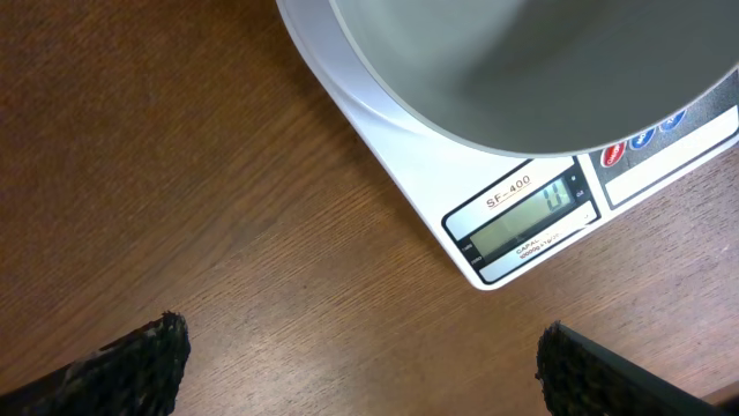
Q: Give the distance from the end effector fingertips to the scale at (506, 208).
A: approx. 113 mm
